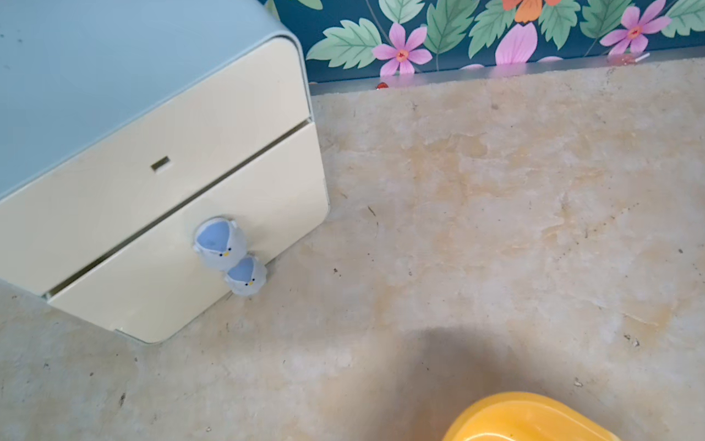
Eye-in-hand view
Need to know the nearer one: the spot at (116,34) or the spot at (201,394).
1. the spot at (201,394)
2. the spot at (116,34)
2
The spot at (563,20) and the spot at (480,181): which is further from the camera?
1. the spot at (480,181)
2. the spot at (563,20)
2
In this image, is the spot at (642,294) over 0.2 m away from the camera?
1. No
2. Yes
2
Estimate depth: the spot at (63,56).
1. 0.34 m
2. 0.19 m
2
